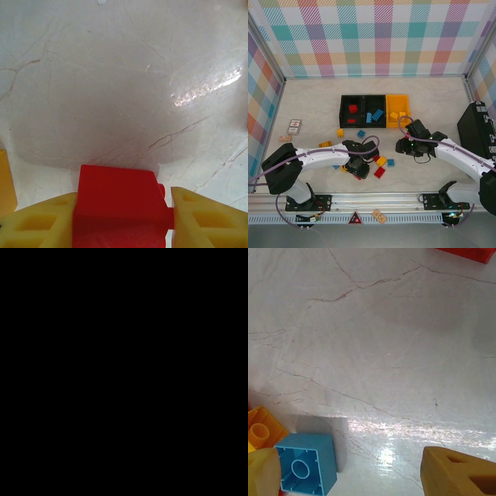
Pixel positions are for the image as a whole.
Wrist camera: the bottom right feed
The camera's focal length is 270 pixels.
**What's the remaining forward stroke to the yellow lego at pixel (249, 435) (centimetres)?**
6.6 centimetres

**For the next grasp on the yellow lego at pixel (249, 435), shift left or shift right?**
left

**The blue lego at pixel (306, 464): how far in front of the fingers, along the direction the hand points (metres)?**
0.050 metres

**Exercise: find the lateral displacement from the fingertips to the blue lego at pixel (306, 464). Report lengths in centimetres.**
left 2.5 centimetres

